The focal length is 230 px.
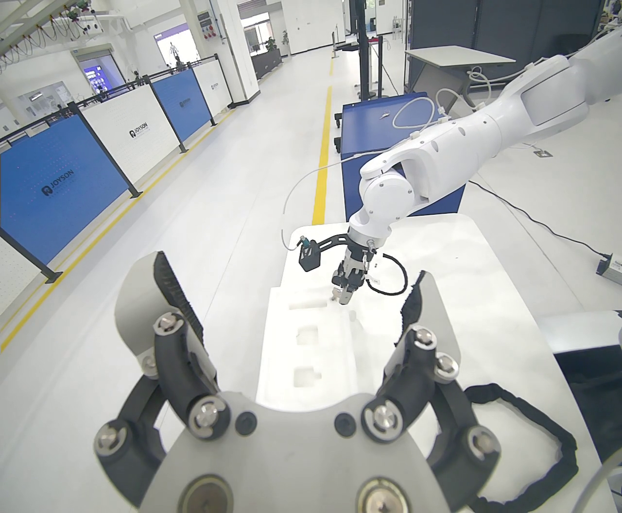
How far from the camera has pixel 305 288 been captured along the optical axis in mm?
620

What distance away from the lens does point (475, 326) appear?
1.624 feet

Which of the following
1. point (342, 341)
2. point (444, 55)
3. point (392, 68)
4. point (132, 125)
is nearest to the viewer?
point (342, 341)

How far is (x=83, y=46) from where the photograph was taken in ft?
13.393

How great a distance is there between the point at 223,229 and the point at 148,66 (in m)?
6.129

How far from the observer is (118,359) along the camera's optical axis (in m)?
1.328

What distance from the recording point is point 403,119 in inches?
34.85

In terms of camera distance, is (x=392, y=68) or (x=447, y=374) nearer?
(x=447, y=374)

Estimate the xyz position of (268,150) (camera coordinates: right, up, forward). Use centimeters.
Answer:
(-39.1, 151.6, 315.8)

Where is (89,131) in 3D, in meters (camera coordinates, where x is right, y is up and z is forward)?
(-2.353, 1.462, 2.453)

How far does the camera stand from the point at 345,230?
2.650 feet

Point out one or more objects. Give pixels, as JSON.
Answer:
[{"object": "chain lock", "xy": [534, 436]}]

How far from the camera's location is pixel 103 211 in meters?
2.746

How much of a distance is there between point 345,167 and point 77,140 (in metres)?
3.146

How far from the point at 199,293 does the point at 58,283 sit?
64.26 inches

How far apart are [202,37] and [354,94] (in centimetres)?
353.6

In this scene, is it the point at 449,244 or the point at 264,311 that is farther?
the point at 264,311

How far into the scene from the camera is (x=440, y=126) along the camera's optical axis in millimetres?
335
